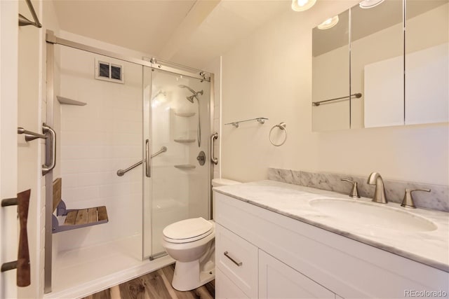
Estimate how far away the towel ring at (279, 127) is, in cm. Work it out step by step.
Endpoints: (279, 122), (279, 146)
True span ≈ 18.3 cm
Span in pixels = 146 - 122 = 24 px
Focal length ≈ 190 px
Depth = focal length × true span / span in pixels = 190 × 18.3 / 24 = 144.9 cm
